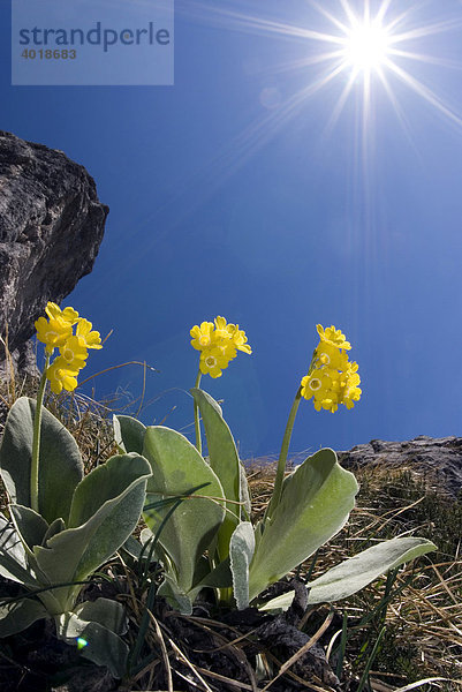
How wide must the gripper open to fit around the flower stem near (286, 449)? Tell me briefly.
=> Maybe 0.004 m.
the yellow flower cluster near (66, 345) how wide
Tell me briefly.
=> Something like 0.037 m.
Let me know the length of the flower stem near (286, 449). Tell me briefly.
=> Roughly 0.089 m at its longest.
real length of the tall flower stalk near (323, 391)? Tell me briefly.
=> Approximately 0.097 m.
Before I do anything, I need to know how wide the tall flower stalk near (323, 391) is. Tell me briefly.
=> Roughly 0.028 m.
